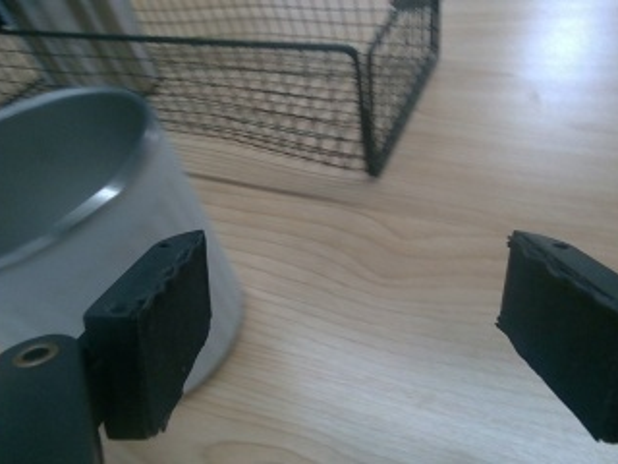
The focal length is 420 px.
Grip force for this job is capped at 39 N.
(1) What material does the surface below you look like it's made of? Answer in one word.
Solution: Wood
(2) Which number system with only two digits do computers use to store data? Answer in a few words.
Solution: The binary system
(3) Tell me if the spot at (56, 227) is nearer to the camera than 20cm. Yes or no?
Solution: yes
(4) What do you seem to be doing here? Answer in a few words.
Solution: Handling a grey cup
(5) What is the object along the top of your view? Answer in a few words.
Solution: A dark wire basket
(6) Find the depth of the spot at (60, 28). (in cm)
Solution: 30.2cm
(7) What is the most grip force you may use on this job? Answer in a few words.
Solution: 39 N
